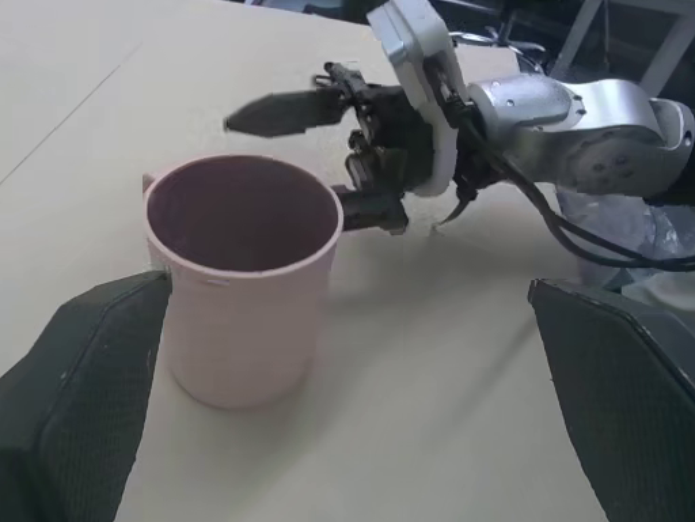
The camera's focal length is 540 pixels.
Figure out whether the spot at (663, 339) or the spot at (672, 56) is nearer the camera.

The spot at (663, 339)

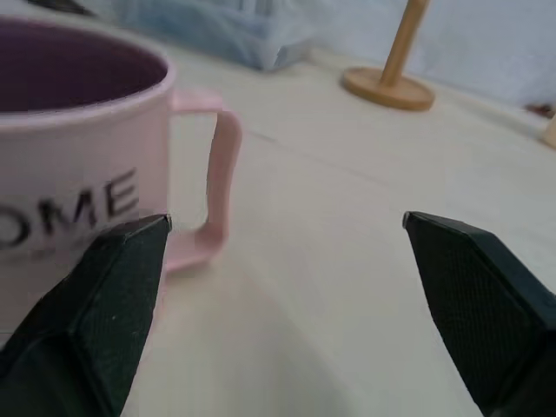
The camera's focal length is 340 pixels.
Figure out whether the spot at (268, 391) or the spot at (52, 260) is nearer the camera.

The spot at (52, 260)

